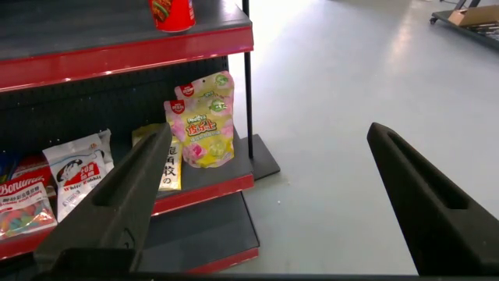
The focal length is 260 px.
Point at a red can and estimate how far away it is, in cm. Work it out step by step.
Location: (170, 23)
Endpoints: (153, 16), (193, 16)
Size in pixels = 193 - 153 = 40 px
True size ≈ 6.2 cm
Depth = focal length * true size / size in pixels = 260 * 6.2 / 40 = 40.3 cm
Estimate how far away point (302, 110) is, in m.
1.826
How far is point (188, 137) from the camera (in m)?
0.694
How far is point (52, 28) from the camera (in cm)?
43.4
